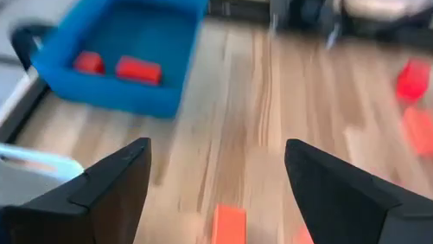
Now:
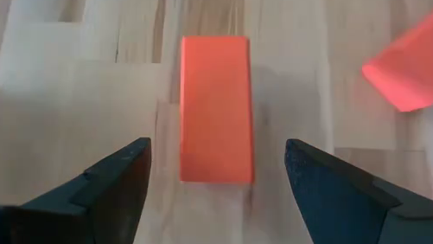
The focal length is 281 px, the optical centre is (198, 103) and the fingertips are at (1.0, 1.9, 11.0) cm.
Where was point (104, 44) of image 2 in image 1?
[172, 198]
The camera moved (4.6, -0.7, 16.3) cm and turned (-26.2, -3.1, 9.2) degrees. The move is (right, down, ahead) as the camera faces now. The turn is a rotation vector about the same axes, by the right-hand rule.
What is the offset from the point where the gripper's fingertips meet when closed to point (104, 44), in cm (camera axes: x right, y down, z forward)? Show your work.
In image 1: (172, 198)
Lens distortion: small
With the camera's turn undone = (172, 198) rotated by (26.2, 3.1, -9.2) degrees = (193, 68)
Parallax in x = 193 - 104 = 89 px
Pixels from centre = 193 - 198 = -5 px
Depth = (focal length × move right - pixels from centre × move ahead) / parallax = (281 × 4.6 - (-5) × 16.3) / 89 = (1292.6 - (-81.5)) / 89 = 1374.1 / 89 = 15.4 cm
Right of the camera = (x - centre x) × depth / focal length = (104 - 198) × 15.4 / 281 = -5.2 cm
Down from the camera = (y - centre y) × depth / focal length = (44 - 103) × 15.4 / 281 = -3.2 cm
From the fingertips = (right, down, depth) - fingertips = (-5.2, -3.2, 15.4) - (1.0, 1.9, 11.0) = (-6.2, -5.1, 4.4) cm
Is that point where the fingertips would close? no
